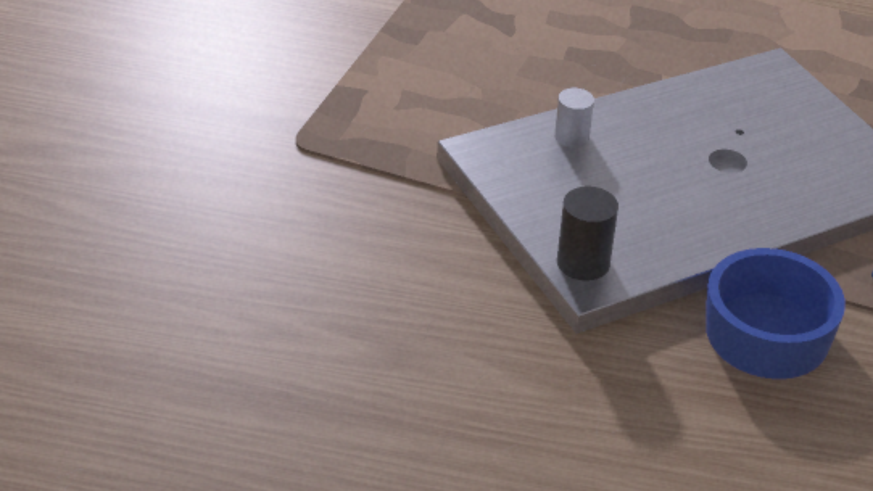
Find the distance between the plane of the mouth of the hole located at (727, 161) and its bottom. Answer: About 0.2 inches.
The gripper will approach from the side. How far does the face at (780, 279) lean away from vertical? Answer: About 6 deg.
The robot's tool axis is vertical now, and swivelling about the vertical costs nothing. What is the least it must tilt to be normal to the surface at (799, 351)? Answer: About 85 deg.
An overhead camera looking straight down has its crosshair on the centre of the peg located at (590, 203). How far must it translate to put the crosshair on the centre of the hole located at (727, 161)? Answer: About 4.1 inches.
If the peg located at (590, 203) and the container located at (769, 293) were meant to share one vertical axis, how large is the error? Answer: About 3.2 inches.
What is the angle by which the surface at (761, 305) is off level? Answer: About 0 deg.
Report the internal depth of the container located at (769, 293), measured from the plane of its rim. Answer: About 0.8 inches.
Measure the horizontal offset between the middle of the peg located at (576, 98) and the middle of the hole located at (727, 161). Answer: About 2.9 inches.
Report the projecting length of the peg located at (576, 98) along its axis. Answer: About 0.9 inches.
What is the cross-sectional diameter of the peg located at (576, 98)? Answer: About 0.6 inches.
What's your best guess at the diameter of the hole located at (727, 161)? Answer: About 0.7 inches.
